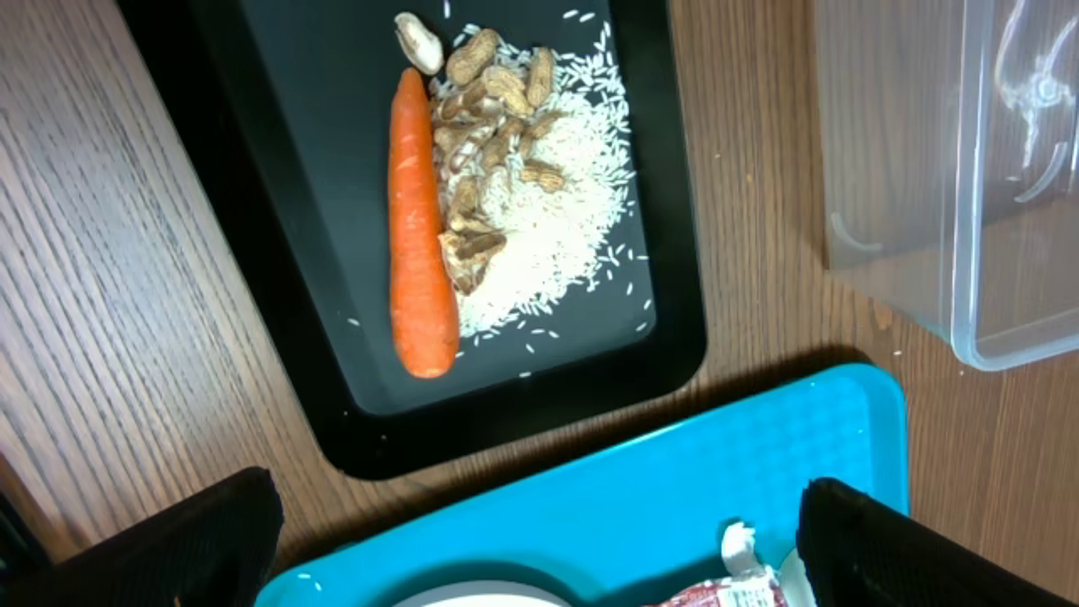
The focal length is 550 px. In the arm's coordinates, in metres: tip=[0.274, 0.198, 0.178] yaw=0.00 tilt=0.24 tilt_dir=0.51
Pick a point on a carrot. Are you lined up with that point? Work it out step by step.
Carrot: pixel (422, 292)
Spot straight below the gripper: (465, 266)
Error right in the image ≈ -0.019 m
Error up in the image ≈ -0.011 m
Image right, in the arm's axes = (cos(yaw), sin(yaw)) = (cos(0.00), sin(0.00)) = (1.000, 0.000)
Image up, in the arm's axes = (-sin(yaw), cos(yaw)) = (0.000, 1.000)
Move = error right · image right + error up · image up = -0.019 · (1.000, 0.000) + (-0.011) · (0.000, 1.000) = (-0.019, -0.011) m
New position = tip + move = (0.274, 0.198) + (-0.019, -0.011) = (0.255, 0.187) m
Length of the move = √((-0.019)² + (-0.011)²) = 0.022 m
Lined up (within 0.02 m)? 0.022 ≥ 0.02, so no
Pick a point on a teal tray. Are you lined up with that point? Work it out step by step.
Teal tray: pixel (597, 531)
Spot straight below the gripper: (465, 266)
Error right in the image ≈ 0.078 m
Error up in the image ≈ -0.186 m
Image right, in the arm's axes = (cos(yaw), sin(yaw)) = (cos(0.00), sin(0.00)) = (1.000, 0.000)
Image up, in the arm's axes = (-sin(yaw), cos(yaw)) = (0.000, 1.000)
Move = error right · image right + error up · image up = 0.078 · (1.000, 0.000) + (-0.186) · (0.000, 1.000) = (0.078, -0.186) m
New position = tip + move = (0.274, 0.198) + (0.078, -0.186) = (0.352, 0.012) m
Length of the move = √(0.078² + (-0.186)²) = 0.202 m
Lined up (within 0.02 m)? 0.202 ≥ 0.02, so no
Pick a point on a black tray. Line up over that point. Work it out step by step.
Black tray: pixel (275, 69)
Spot straight below the gripper: (465, 266)
Error right in the image ≈ -0.073 m
Error up in the image ≈ 0.080 m
Image right, in the arm's axes = (cos(yaw), sin(yaw)) = (cos(0.00), sin(0.00)) = (1.000, 0.000)
Image up, in the arm's axes = (-sin(yaw), cos(yaw)) = (0.000, 1.000)
Move = error right · image right + error up · image up = -0.073 · (1.000, 0.000) + 0.080 · (0.000, 1.000) = (-0.073, 0.080) m
New position = tip + move = (0.274, 0.198) + (-0.073, 0.080) = (0.201, 0.278) m
Length of the move = √((-0.073)² + 0.080²) = 0.108 m
Already lined up (within 0.02 m)? 0.108 ≥ 0.02, so no
